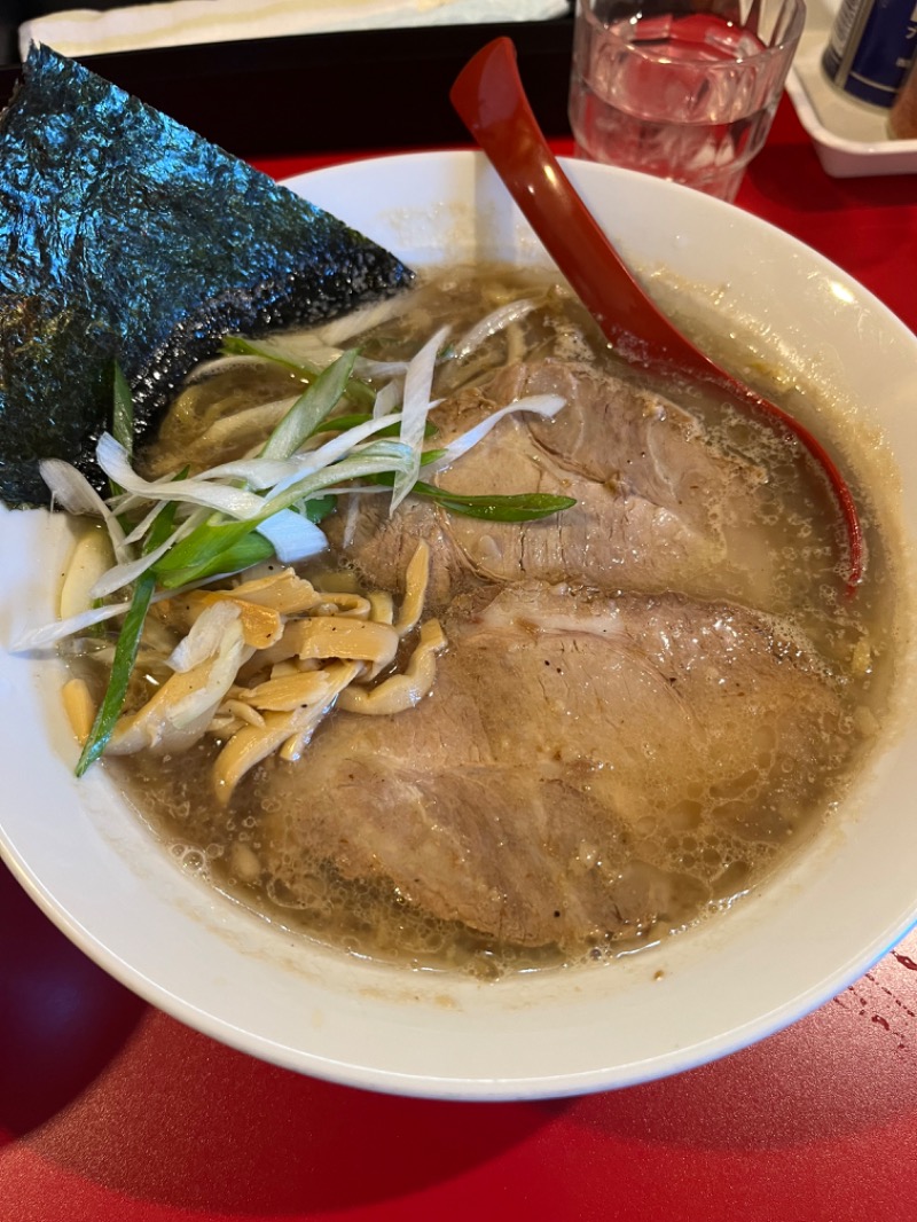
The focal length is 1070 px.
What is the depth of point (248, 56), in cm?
28.6
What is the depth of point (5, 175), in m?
0.211
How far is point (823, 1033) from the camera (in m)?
0.195
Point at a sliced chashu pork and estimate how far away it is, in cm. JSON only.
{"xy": [567, 764], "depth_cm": 19.9}
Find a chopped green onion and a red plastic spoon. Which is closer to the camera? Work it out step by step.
Chopped green onion: pixel (125, 650), depth ≈ 20.1 cm
Red plastic spoon: pixel (592, 248), depth ≈ 25.0 cm
Compare the depths: 20.1 < 25.0
Answer: chopped green onion
